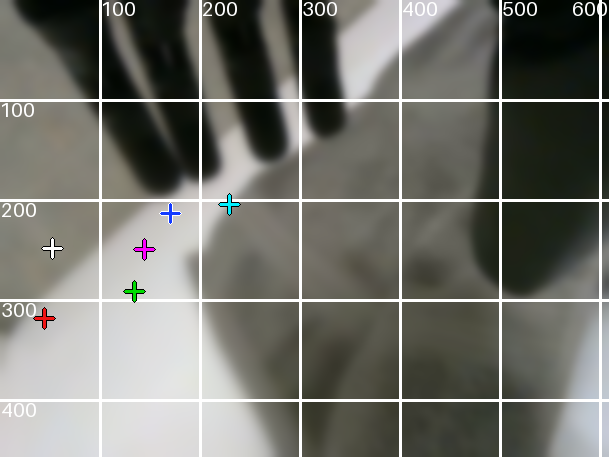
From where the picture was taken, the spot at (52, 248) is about 64cm away.
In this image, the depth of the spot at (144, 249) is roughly 56cm.
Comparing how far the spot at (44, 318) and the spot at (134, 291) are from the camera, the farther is the spot at (44, 318).
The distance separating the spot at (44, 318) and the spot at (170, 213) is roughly 22cm.
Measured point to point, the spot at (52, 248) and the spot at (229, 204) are 31cm apart.
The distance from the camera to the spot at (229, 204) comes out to 52cm.
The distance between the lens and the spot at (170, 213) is 60cm.
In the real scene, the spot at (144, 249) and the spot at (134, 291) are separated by 9cm, point to point.
